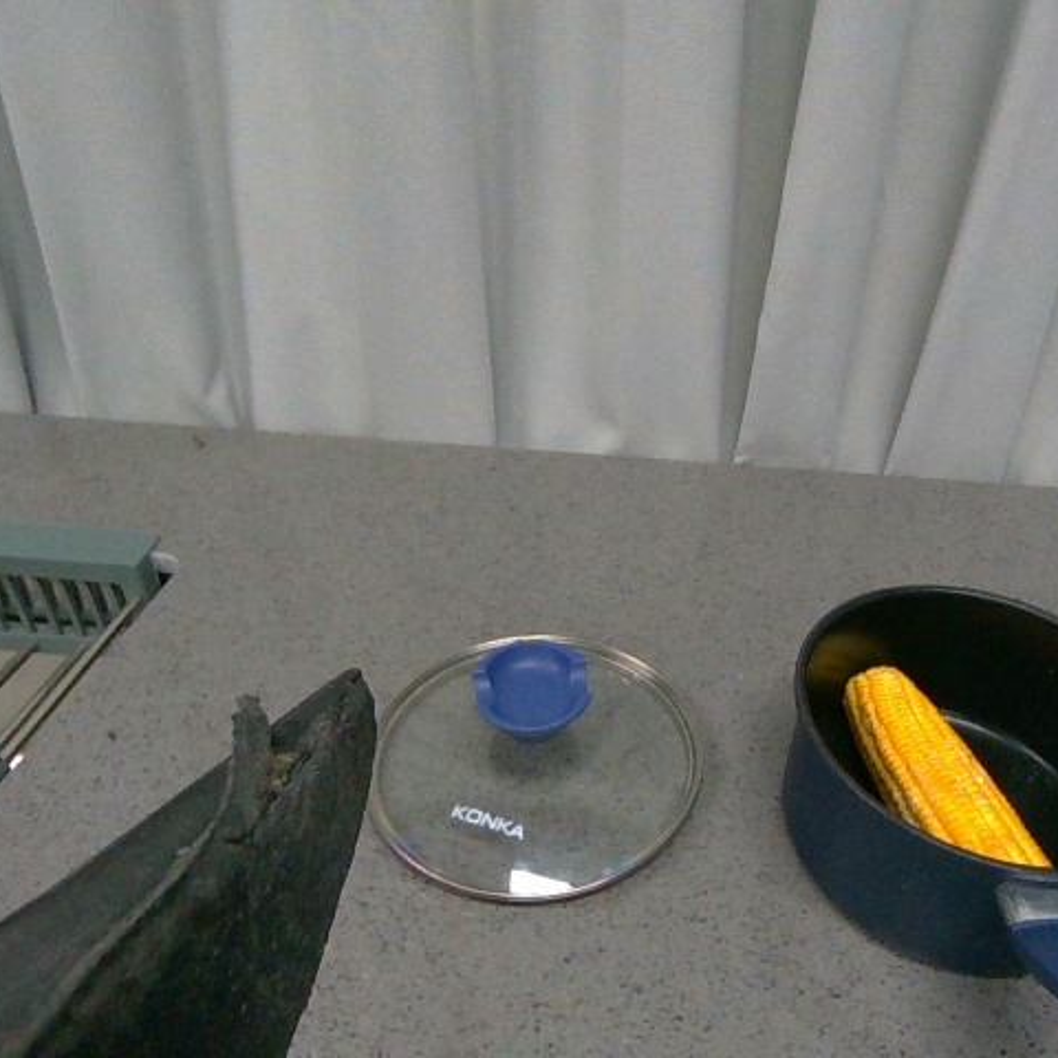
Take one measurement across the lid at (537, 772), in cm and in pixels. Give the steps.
Actual size ~ 12.3 cm
Endpoints: (520, 899), (556, 637)
Apparent size = sqrt((556 - 520)**2 + (899 - 637)**2) = 264 px
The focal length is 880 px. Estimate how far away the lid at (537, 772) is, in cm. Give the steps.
Depth = focal length * actual size / apparent size = 880 * 12.3 / 264 = 41.0 cm
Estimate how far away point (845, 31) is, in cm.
53.9
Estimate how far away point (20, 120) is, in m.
0.589
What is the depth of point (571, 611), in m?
0.555
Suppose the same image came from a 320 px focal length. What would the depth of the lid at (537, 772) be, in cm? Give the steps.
Depth = focal length * actual size / apparent size = 320 * 12.3 / 264 = 14.9 cm
